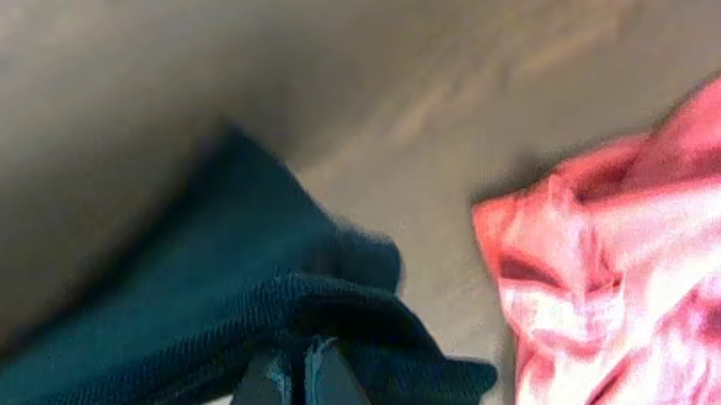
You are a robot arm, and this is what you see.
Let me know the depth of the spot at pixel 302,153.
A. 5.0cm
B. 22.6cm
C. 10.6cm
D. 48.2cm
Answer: D.
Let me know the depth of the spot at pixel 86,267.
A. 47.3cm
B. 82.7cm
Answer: A.
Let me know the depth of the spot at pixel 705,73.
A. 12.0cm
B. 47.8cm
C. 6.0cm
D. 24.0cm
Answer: B.
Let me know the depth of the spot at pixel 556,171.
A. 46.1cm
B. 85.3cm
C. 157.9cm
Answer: A.
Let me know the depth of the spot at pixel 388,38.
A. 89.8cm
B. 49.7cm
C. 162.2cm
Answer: B.
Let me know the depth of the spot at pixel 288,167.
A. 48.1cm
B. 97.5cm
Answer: A.
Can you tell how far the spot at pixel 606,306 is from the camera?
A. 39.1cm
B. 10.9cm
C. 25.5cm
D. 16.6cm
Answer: A.
